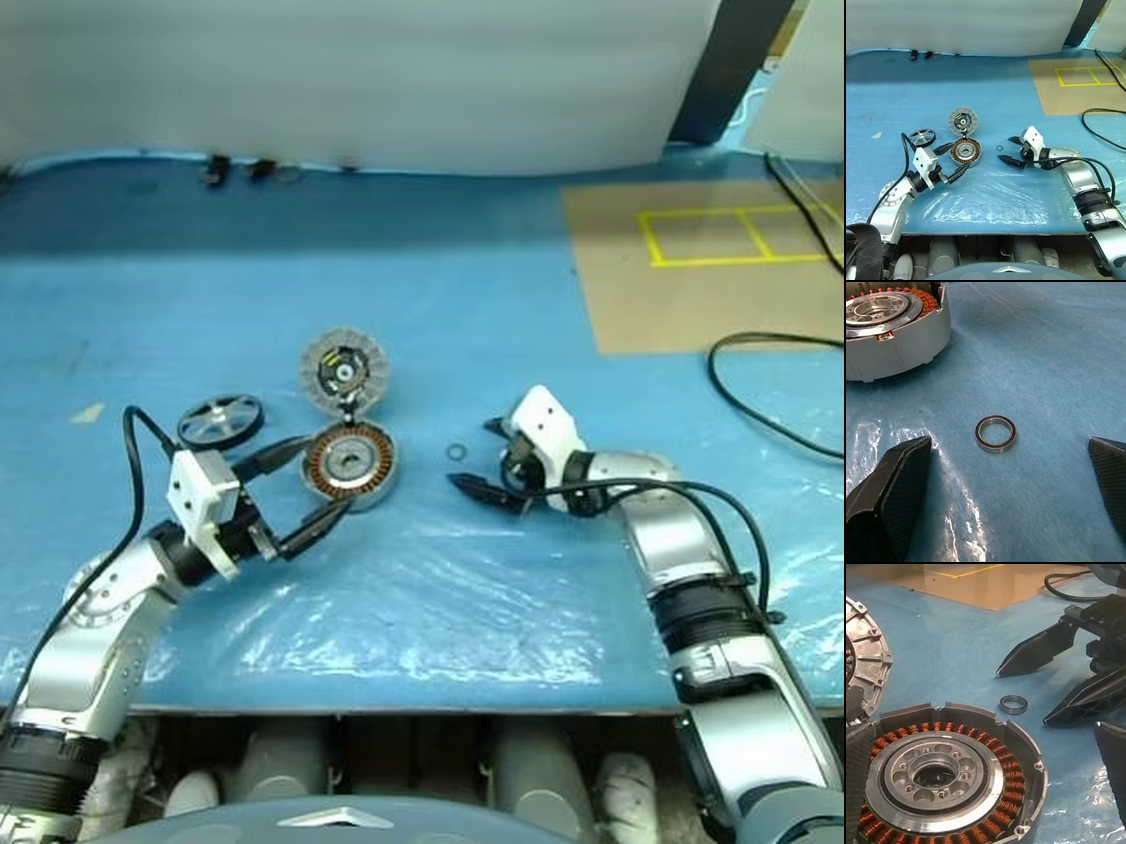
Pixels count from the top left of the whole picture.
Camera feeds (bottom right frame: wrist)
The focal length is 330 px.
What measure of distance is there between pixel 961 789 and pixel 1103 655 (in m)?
0.163

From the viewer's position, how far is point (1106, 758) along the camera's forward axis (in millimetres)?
97

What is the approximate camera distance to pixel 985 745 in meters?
0.157

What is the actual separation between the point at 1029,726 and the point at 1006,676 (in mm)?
66

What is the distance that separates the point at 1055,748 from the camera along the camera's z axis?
0.196 meters

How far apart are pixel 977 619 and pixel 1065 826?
27.6cm

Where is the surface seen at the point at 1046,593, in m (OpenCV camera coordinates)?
(0.087, -0.161, 0.480)

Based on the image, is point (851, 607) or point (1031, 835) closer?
point (1031, 835)

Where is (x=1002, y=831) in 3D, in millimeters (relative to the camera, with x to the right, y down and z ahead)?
(6, 46, 119)

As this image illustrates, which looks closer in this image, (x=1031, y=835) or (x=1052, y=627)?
(x=1031, y=835)

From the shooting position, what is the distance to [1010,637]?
1.108 ft

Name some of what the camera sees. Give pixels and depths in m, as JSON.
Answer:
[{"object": "motor housing", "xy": [947, 795], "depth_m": 0.127}]

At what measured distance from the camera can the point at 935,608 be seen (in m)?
0.407

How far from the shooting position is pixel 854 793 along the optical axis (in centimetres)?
8.2

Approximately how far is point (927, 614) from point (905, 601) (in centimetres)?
6.4

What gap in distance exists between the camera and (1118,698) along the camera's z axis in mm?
227

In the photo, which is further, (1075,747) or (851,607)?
(1075,747)

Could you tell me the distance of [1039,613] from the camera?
404mm
